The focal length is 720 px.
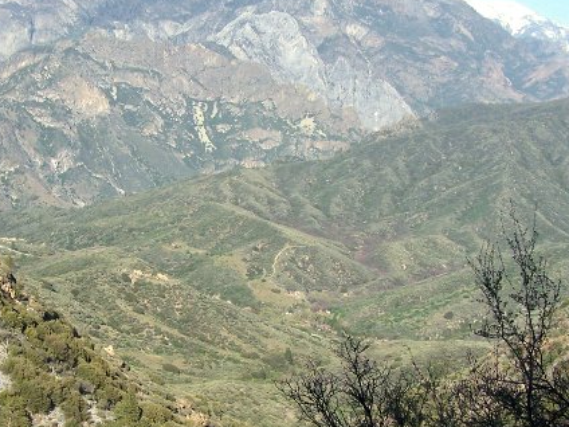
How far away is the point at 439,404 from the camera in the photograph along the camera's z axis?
25.0m

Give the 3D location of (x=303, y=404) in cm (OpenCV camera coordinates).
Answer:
(58, 590, 2239)

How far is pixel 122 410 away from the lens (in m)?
45.2

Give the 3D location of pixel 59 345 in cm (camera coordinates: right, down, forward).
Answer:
(-1548, 911, 4826)

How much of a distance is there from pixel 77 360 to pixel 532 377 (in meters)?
35.4

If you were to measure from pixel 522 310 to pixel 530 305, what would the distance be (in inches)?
165

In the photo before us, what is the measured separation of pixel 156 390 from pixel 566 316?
4281 cm

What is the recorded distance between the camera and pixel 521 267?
22.6m

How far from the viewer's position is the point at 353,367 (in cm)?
2211

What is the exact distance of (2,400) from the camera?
136 ft

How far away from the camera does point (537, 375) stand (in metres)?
22.5

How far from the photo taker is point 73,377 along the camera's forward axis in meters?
46.2

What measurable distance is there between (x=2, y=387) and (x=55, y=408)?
357cm

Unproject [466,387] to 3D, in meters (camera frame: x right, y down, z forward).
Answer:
(6.44, 6.24, 26.73)

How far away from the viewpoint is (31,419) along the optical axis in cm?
4110

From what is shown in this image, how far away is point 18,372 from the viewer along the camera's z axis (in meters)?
43.4
